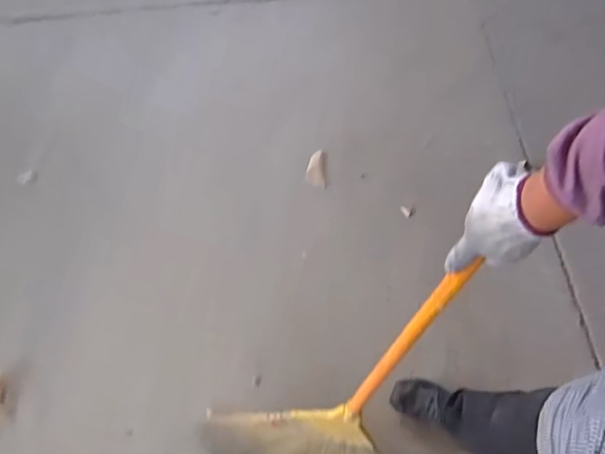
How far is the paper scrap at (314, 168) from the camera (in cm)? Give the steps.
Endpoints: (320, 149), (321, 188)
True size ≈ 12.0 cm
Apparent size = √((321 - 320)² + (188 - 149)²) = 39 px
Focal length ≈ 520 px
Depth = focal length × true size / apparent size = 520 × 12.0 / 39 = 160.0 cm
